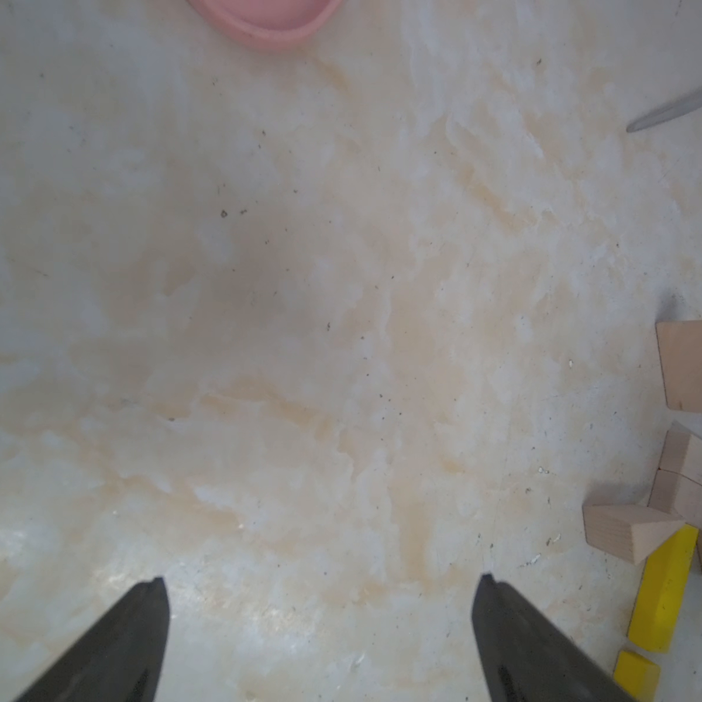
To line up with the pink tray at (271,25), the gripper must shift left.
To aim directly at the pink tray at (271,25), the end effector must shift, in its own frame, up.
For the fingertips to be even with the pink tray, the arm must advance 4.8 inches.
